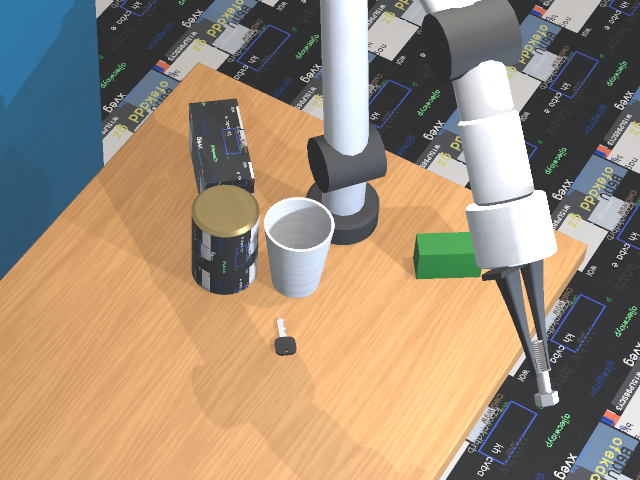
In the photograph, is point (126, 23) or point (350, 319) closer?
point (350, 319)

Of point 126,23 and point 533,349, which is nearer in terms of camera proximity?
point 533,349

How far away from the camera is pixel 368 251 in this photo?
2.231 m

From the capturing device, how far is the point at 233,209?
2116mm

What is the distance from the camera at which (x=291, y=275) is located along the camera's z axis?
2.144 m

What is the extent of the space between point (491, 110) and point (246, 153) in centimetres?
52.6

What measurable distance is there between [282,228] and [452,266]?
7.74 inches

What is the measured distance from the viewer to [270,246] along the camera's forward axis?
212.3 centimetres

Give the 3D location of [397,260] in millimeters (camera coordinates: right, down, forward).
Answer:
(88, 23, 2225)

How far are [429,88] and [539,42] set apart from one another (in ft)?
0.736

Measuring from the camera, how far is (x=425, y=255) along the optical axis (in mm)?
2176

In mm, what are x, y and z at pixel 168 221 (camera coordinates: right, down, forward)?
(-174, -21, 2244)

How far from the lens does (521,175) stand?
175.7 cm

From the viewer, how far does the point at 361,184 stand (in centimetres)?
218.6

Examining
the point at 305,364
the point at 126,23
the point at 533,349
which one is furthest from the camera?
the point at 126,23

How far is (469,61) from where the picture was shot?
173.5cm

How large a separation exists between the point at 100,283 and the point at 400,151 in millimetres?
1053
